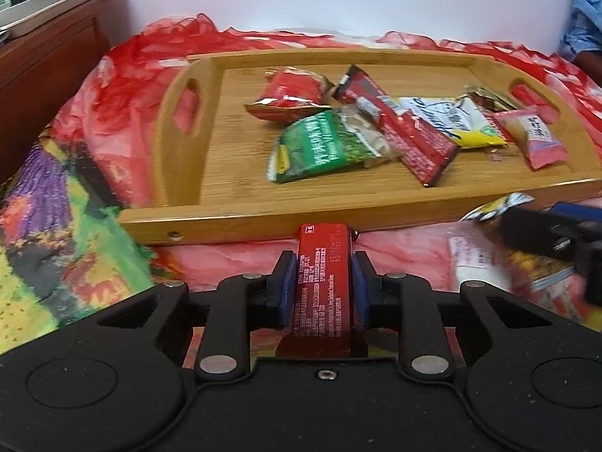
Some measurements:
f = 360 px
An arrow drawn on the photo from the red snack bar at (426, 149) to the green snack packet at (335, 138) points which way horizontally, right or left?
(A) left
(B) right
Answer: A
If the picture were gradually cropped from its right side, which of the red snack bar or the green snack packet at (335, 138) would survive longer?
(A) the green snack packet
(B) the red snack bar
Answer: A
